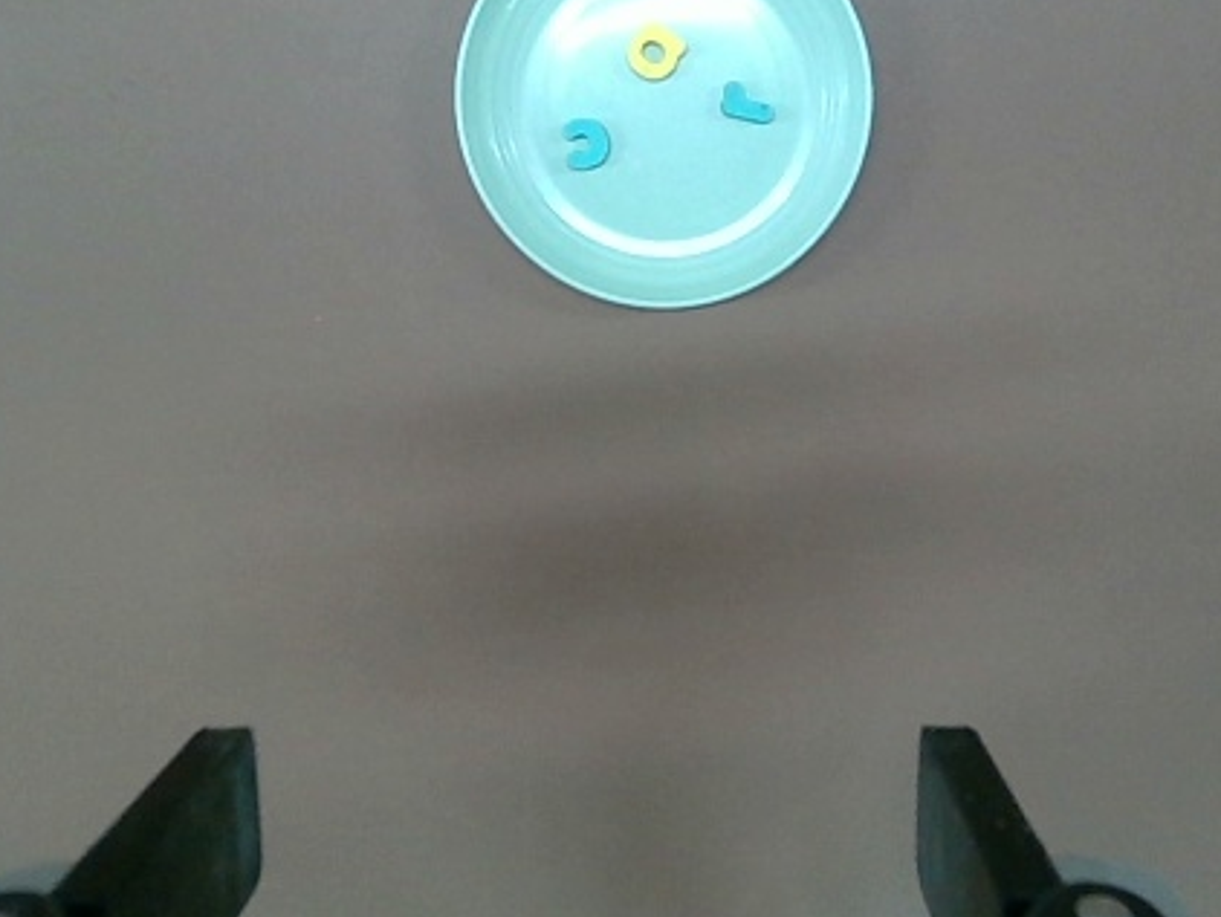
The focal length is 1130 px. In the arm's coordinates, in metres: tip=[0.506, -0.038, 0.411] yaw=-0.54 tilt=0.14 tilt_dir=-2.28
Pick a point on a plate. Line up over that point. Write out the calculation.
Plate: at (669, 172)
Spot straight below the gripper: (659, 275)
Offset right in the image ~ 0.005 m
Offset up in the image ~ 0.050 m
Image right, in the arm's axes = (cos(yaw), sin(yaw)) = (cos(-0.54), sin(-0.54)) = (0.858, -0.514)
Image up, in the arm's axes = (-sin(yaw), cos(yaw)) = (0.514, 0.858)
Move = offset right * image right + offset up * image up = 0.005 * (0.858, -0.514) + 0.050 * (0.514, 0.858) = (0.030, 0.040) m
New position = tip + move = (0.506, -0.038) + (0.030, 0.040) = (0.536, 0.002) m
Distance to move = sqrt(0.030**2 + 0.040**2) = 0.050 m
Lined up before the move (within 0.02 m)? 0.050 >= 0.02, so no
